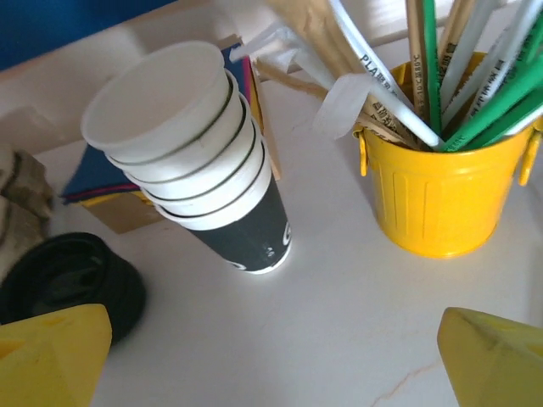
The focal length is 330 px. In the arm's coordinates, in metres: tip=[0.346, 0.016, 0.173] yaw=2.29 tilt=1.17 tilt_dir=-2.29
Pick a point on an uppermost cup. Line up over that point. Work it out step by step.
Uppermost cup: at (149, 112)
Where the gripper would land: below the image
Offset right in the image ~ -0.074 m
Offset up in the image ~ 0.126 m
Image right, in the arm's axes = (cos(yaw), sin(yaw)) = (cos(2.29), sin(2.29)) = (-0.659, 0.752)
Image up, in the arm's axes = (-sin(yaw), cos(yaw)) = (-0.752, -0.659)
Move = offset right * image right + offset up * image up = -0.074 * (-0.659, 0.752) + 0.126 * (-0.752, -0.659) = (-0.046, -0.139) m
Target = tip + move = (0.346, 0.016) + (-0.046, -0.139) = (0.300, -0.123) m
Length of the move = sqrt((-0.046)**2 + (-0.139)**2) = 0.146 m
Lined up before the move (within 0.02 m)? 0.146 >= 0.02, so no
